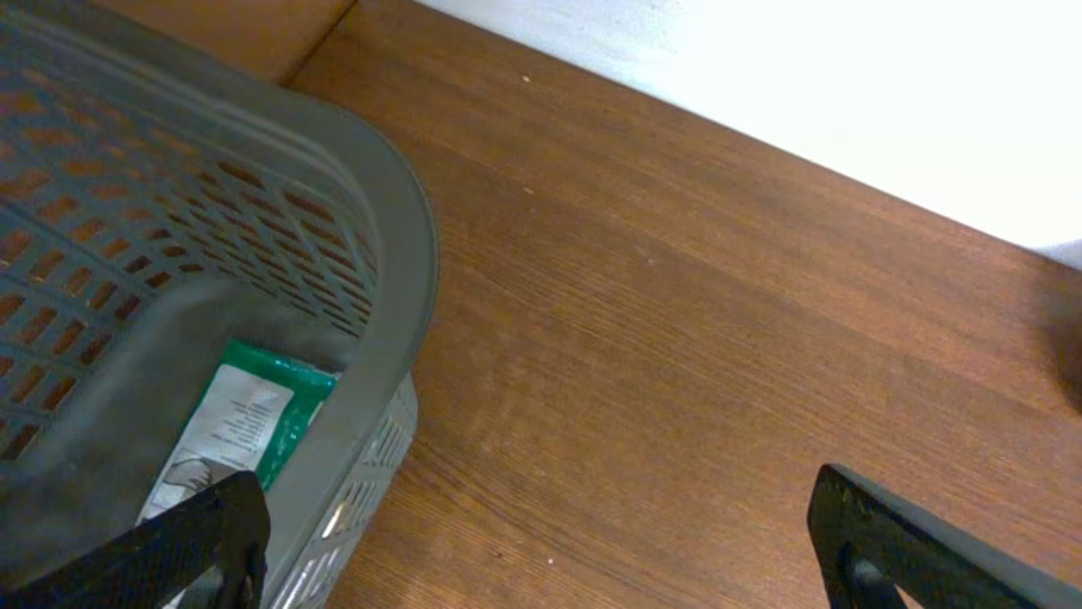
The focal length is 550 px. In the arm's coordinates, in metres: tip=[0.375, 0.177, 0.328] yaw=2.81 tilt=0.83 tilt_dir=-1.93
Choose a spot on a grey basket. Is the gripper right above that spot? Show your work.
Grey basket: pixel (215, 213)
Going straight down, the gripper lands at: (527, 515)
Error right in the image ~ -0.174 m
Error up in the image ~ 0.149 m
Image right, in the arm's axes = (cos(yaw), sin(yaw)) = (cos(2.81), sin(2.81)) = (-0.946, 0.326)
Image up, in the arm's axes = (-sin(yaw), cos(yaw)) = (-0.326, -0.946)
Move = error right * image right + error up * image up = -0.174 * (-0.946, 0.326) + 0.149 * (-0.326, -0.946) = (0.116, -0.198) m
Target = tip + move = (0.375, 0.177) + (0.116, -0.198) = (0.491, -0.021) m
Distance to move = sqrt(0.116**2 + (-0.198)**2) = 0.229 m
Lined up (within 0.02 m)? 0.229 >= 0.02, so no
